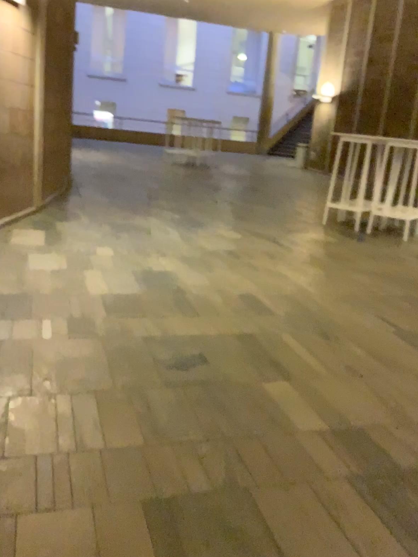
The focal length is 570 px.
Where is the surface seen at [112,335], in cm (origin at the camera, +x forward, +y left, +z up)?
(313, 52, -31)

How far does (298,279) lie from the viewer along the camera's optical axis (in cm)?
459

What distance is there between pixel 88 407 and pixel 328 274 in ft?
9.67

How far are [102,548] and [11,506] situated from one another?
336 millimetres

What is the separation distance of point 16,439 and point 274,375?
4.15ft

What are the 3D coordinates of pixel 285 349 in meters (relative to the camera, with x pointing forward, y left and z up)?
(3.20, -0.43, -0.40)

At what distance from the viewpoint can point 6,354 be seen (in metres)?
2.80

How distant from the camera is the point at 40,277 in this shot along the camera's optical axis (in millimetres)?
3988

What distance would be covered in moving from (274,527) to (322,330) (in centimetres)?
190

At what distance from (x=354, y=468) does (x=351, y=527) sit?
0.34 metres

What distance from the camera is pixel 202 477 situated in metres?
2.00

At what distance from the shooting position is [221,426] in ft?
7.63

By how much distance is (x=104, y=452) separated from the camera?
2081mm

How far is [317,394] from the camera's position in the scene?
269 centimetres

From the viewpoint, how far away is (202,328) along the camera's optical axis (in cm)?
338

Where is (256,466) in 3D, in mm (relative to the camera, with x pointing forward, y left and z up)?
(2083, -171, -680)

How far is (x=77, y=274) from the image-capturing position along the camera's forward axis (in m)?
4.12
